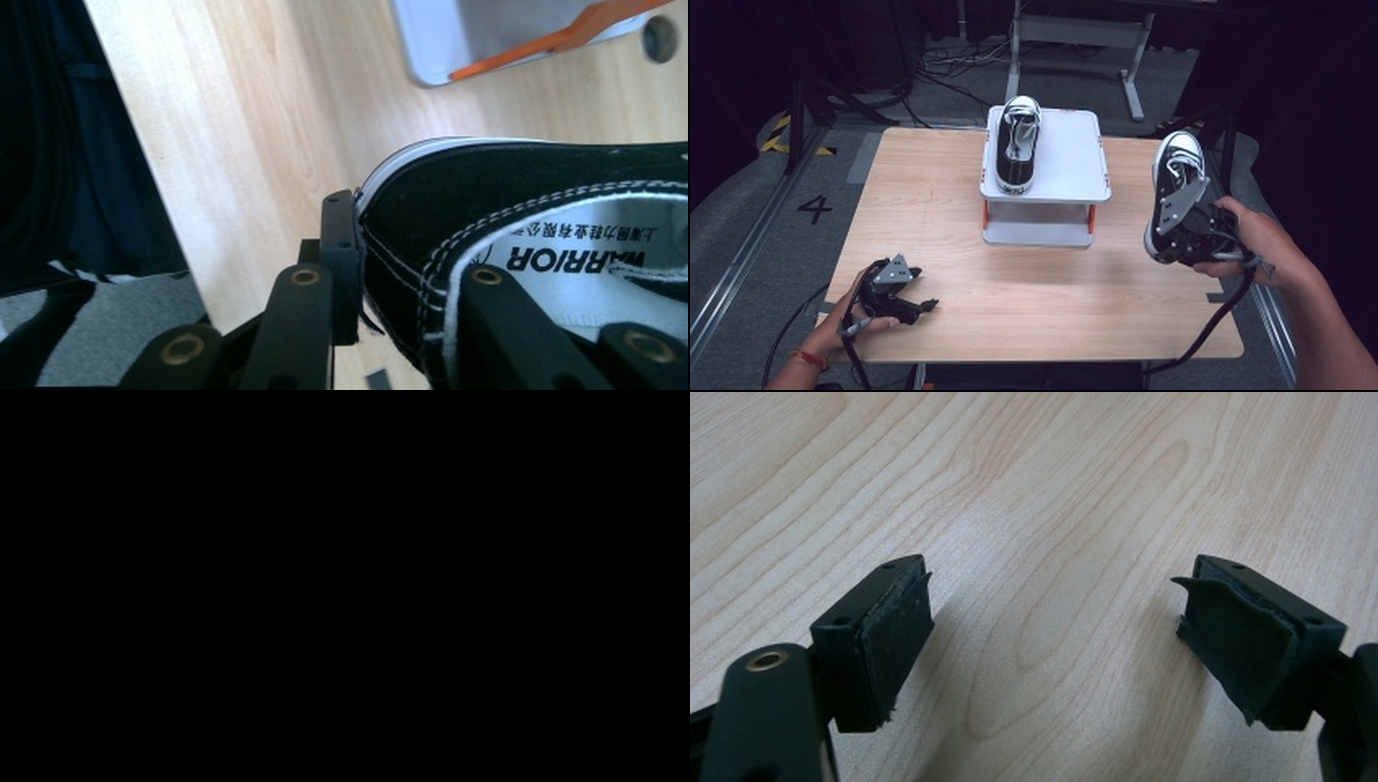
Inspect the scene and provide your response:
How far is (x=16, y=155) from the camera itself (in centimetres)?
28.4

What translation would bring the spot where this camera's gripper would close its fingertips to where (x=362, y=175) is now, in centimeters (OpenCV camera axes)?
(0.9, -2.7, 19.8)

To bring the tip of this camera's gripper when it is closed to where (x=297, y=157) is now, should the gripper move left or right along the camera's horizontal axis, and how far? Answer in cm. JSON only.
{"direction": "left", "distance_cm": 4.7}

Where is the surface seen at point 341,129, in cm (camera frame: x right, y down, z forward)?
(-0.1, -5.7, 30.3)

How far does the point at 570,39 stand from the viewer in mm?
263

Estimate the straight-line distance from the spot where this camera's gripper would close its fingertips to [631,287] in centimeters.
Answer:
10.4

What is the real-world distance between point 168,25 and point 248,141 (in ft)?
0.354

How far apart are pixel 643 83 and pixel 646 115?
0.034 metres

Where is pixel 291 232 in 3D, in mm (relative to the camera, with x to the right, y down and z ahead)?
(-44, 30, 301)

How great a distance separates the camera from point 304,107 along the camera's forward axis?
0.295m

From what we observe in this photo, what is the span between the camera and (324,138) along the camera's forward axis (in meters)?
0.301

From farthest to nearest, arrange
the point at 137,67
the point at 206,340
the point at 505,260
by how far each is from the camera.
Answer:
the point at 137,67 > the point at 505,260 > the point at 206,340

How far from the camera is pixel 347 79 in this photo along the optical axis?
0.301 metres

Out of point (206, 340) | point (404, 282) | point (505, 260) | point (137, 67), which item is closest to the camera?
point (206, 340)

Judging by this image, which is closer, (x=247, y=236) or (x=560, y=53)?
(x=247, y=236)

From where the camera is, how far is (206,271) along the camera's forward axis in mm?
289

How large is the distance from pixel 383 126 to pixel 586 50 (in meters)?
0.227

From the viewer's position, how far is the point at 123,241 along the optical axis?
1.137ft

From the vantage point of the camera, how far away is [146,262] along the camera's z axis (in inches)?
14.41

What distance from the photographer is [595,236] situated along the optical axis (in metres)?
0.125

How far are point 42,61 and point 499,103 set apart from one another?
39.6 cm

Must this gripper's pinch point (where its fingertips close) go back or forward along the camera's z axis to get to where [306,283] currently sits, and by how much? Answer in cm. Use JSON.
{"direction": "back", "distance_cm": 4.2}

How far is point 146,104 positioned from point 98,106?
7.7 centimetres

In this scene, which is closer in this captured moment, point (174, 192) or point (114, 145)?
point (174, 192)

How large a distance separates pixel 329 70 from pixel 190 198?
156 mm

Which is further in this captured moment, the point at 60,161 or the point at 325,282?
the point at 60,161

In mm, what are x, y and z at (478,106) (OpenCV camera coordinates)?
(128, -84, 329)
